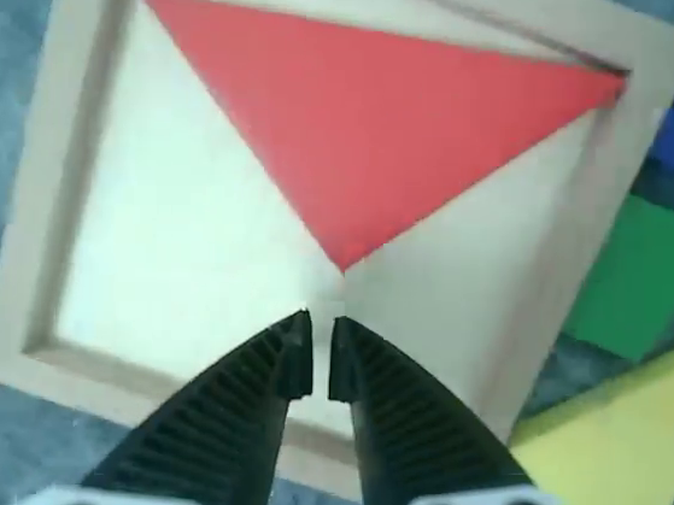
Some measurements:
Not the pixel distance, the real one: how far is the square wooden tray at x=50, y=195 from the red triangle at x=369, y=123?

Approximately 7.3 centimeters

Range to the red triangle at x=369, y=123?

Approximately 11.9 centimeters

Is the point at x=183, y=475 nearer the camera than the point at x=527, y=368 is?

Yes

